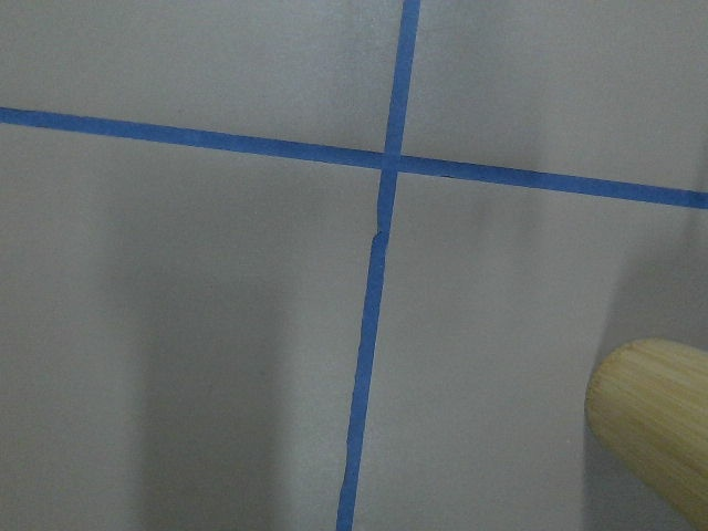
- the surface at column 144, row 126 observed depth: 12.2 in
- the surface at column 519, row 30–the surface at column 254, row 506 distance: 13.3 in
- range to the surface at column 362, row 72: 12.2 in
